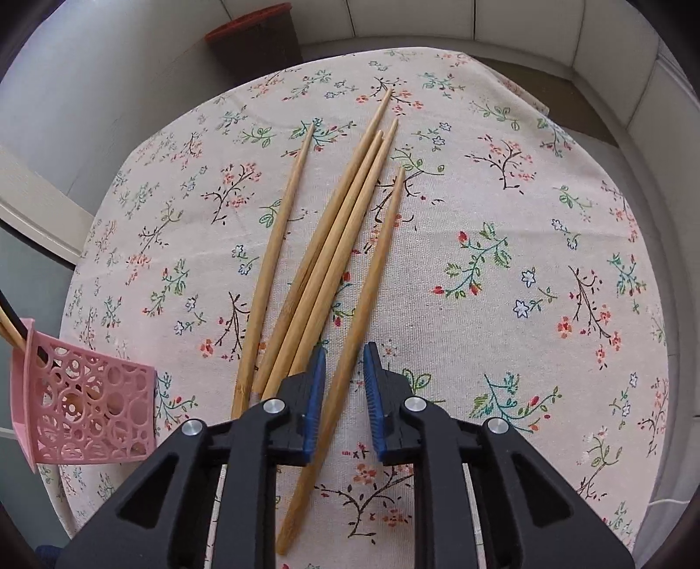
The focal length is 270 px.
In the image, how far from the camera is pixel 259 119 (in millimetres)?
199

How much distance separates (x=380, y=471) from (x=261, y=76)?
0.87 metres

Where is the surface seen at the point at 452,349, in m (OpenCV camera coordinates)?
(0.050, 0.028, 0.118)

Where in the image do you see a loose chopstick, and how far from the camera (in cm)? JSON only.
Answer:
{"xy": [350, 350], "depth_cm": 12.5}

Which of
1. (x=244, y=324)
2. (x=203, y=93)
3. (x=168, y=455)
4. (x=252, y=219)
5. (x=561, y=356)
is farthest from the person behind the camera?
(x=203, y=93)

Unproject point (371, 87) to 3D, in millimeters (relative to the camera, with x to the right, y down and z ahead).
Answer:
(23, -173, 183)

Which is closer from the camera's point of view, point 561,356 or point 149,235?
point 561,356

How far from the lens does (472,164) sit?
149 millimetres

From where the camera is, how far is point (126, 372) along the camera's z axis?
120 mm

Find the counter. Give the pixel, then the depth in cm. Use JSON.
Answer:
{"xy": [524, 218], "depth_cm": 13.0}

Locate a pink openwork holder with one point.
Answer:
(87, 420)

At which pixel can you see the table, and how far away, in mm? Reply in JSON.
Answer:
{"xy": [547, 228], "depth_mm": 125}

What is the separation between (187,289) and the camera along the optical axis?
161 millimetres

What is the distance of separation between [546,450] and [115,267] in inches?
14.09

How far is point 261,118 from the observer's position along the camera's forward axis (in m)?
0.20

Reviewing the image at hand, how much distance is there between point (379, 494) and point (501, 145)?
0.751ft

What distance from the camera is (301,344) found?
0.13 m

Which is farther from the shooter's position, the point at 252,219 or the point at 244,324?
the point at 252,219

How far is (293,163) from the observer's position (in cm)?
17.3

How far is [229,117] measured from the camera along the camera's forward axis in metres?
0.21

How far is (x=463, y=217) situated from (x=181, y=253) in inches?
7.53
